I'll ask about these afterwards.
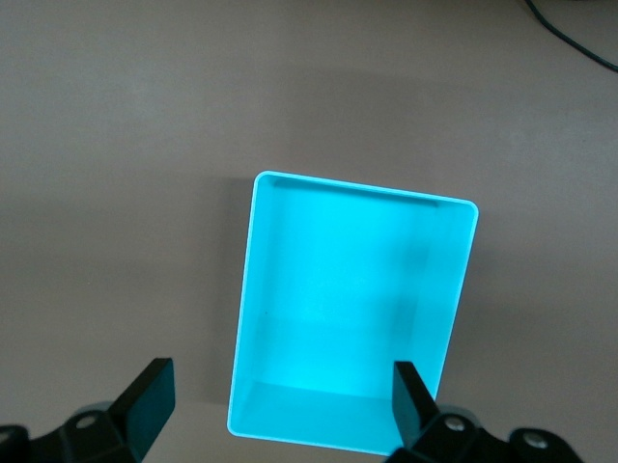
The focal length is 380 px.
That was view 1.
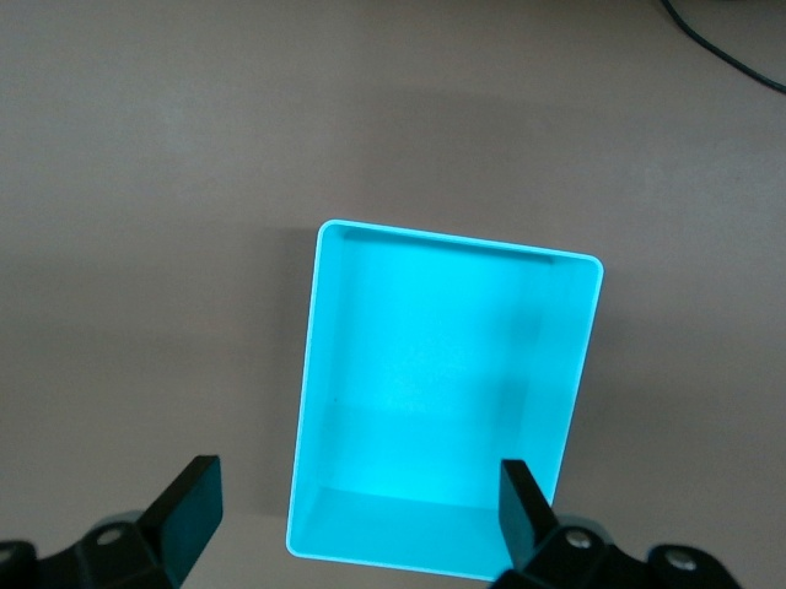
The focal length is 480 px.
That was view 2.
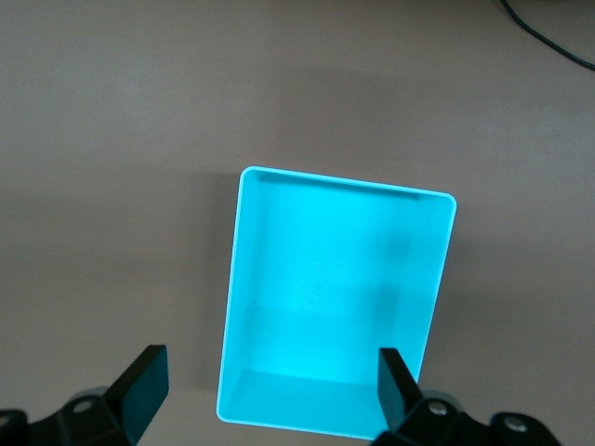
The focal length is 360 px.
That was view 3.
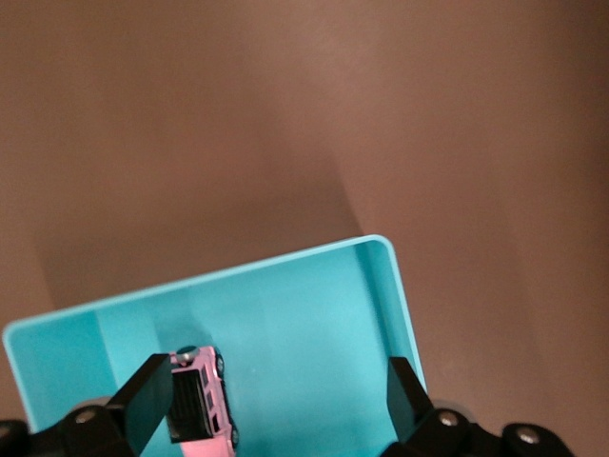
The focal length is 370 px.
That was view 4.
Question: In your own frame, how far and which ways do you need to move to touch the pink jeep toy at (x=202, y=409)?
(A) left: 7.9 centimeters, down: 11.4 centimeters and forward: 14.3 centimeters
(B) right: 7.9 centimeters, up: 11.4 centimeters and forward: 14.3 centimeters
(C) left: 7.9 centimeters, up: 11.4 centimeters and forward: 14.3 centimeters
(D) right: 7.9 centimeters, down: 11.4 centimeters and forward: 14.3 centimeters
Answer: A

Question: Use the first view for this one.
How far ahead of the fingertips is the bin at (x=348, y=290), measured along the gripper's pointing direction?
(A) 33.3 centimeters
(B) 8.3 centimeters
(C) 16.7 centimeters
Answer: A

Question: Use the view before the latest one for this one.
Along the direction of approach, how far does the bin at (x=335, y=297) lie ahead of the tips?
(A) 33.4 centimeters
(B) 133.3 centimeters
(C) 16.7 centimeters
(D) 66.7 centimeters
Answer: A

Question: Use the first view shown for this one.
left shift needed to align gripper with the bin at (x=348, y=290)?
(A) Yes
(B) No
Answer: B

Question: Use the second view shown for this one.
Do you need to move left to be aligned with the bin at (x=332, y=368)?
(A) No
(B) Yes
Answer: B

